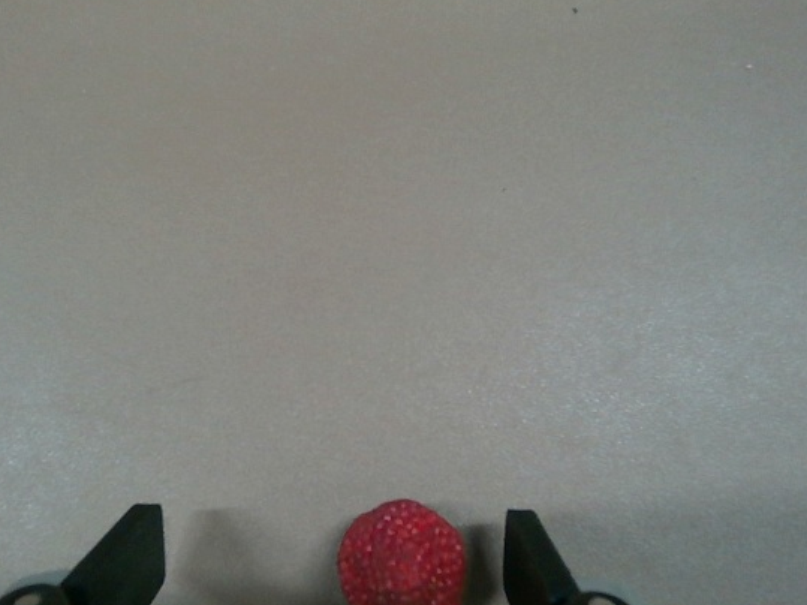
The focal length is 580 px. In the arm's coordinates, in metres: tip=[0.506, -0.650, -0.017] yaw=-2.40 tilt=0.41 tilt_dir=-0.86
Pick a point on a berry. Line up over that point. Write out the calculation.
Berry: pixel (402, 562)
Going straight down, the gripper lands at: (335, 541)
Gap right in the picture: about 0.017 m
Gap up in the picture: about -0.003 m
Picture right, in the arm's axes = (cos(yaw), sin(yaw)) = (cos(-2.40), sin(-2.40)) = (-0.737, -0.675)
Picture up, in the arm's axes = (-sin(yaw), cos(yaw)) = (0.675, -0.737)
Move = gap right * picture right + gap up * picture up = 0.017 * (-0.737, -0.675) + (-0.003) * (0.675, -0.737) = (-0.015, -0.009) m
New position = tip + move = (0.506, -0.650) + (-0.015, -0.009) = (0.491, -0.659) m
Distance to move = sqrt((-0.015)^2 + (-0.009)^2) = 0.017 m
Lined up before moving (within 0.02 m)? 0.017 < 0.02, so yes
